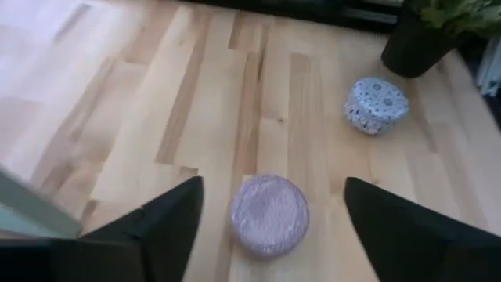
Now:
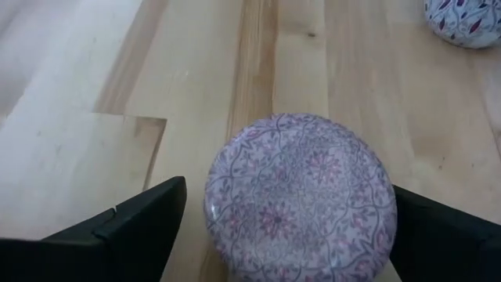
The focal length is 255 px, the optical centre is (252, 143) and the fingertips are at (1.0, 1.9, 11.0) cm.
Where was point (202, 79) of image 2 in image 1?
[217, 144]
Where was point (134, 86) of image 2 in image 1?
[178, 147]
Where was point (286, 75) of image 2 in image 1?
[264, 145]
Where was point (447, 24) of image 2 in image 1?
[353, 121]
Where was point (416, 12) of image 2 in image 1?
[340, 109]
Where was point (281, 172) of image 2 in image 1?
[263, 201]
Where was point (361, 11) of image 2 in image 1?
[309, 106]
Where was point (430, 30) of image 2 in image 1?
[346, 121]
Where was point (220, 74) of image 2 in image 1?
[227, 142]
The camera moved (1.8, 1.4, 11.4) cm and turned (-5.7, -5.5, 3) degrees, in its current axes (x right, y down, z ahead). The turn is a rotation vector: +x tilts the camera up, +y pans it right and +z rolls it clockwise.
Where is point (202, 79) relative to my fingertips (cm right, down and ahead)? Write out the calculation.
Match in image 1: (217, 144)
Lens distortion: small
With the camera's turn undone = (217, 144) rotated by (5.7, 5.5, -3) degrees = (241, 120)
Disparity in y = 120 - 79 = 41 px
Pixels from centre = 120 - 143 = -23 px
Depth = (focal length * move down - pixels from centre * move ahead) / disparity = (255 * 1.4 - (-23) * 11.4) / 41 = (357 - (-262.2)) / 41 = 619.2 / 41 = 15.1 cm
Right of the camera = (x - centre x) * depth / focal length = (202 - 252) * 15.1 / 255 = -3.0 cm
Down from the camera = (y - centre y) * depth / focal length = (79 - 143) * 15.1 / 255 = -3.8 cm
From the fingertips = (right, down, depth) - fingertips = (-3.0, -3.8, 15.1) - (1.0, 1.9, 11.0) = (-4.0, -5.7, 4.1) cm
Is that point where the fingertips would close? no
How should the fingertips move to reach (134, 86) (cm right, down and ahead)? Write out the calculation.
Match in image 1: (178, 147)
Lens distortion: small
With the camera's turn undone = (178, 147) rotated by (5.7, 5.5, -3) degrees = (203, 125)
Disparity in x = 203 - 134 = 69 px
Pixels from centre = 203 - 252 = -49 px
Depth = (focal length * move right - pixels from centre * move ahead) / disparity = (255 * 1.8 - (-49) * 11.4) / 69 = (459 - (-558.6)) / 69 = 1017.6 / 69 = 14.7 cm
Right of the camera = (x - centre x) * depth / focal length = (134 - 252) * 14.7 / 255 = -6.8 cm
Down from the camera = (y - centre y) * depth / focal length = (86 - 143) * 14.7 / 255 = -3.3 cm
From the fingertips = (right, down, depth) - fingertips = (-6.8, -3.3, 14.7) - (1.0, 1.9, 11.0) = (-7.8, -5.2, 3.7) cm
Is that point where the fingertips would close? no
